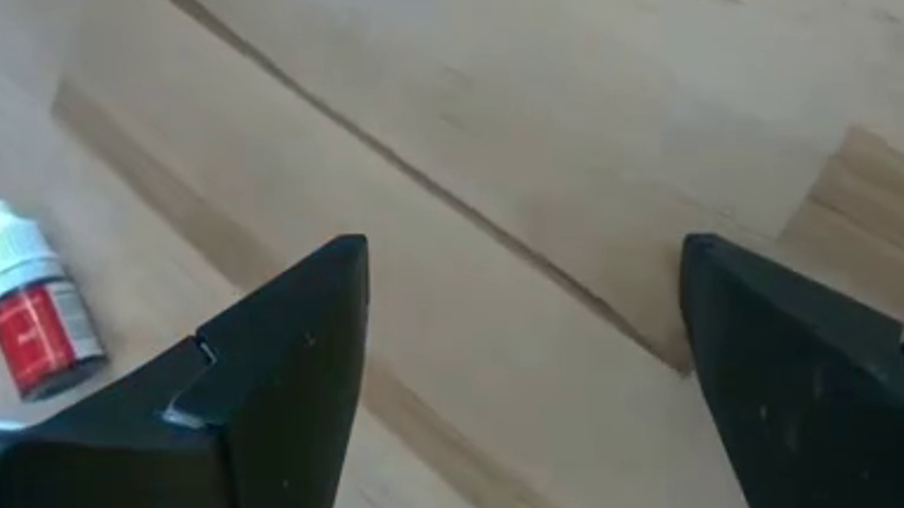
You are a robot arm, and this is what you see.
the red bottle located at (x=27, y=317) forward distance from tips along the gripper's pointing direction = 5.2 centimeters
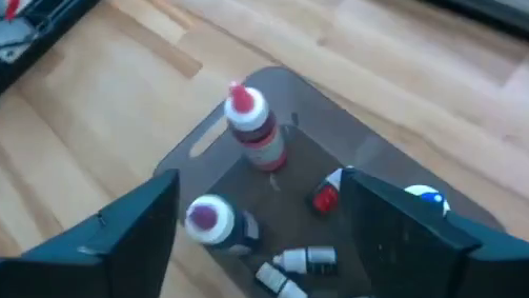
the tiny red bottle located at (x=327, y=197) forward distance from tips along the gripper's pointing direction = 15.4 centimeters
